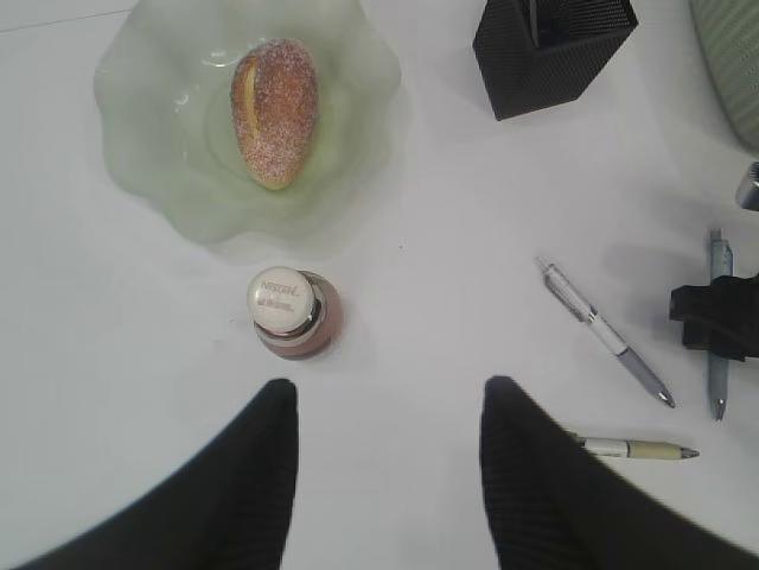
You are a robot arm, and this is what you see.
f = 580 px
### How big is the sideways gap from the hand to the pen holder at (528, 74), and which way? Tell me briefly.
That's 3.9 inches to the right.

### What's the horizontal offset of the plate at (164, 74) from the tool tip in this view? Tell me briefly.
Close to 6.8 inches to the left.

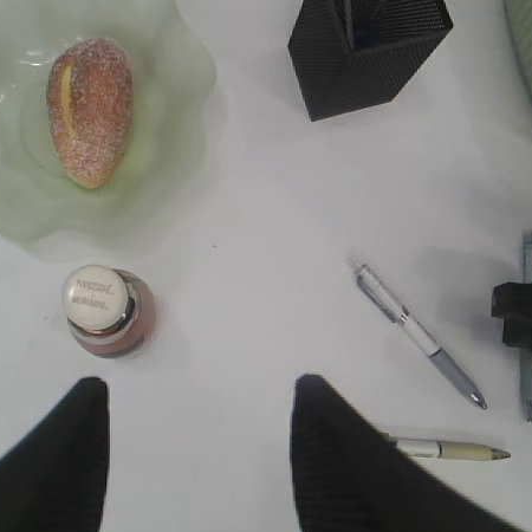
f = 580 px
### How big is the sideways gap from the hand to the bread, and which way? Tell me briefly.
That's 3.0 inches to the left.

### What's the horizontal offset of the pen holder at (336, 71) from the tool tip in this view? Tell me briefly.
Close to 3.8 inches to the right.

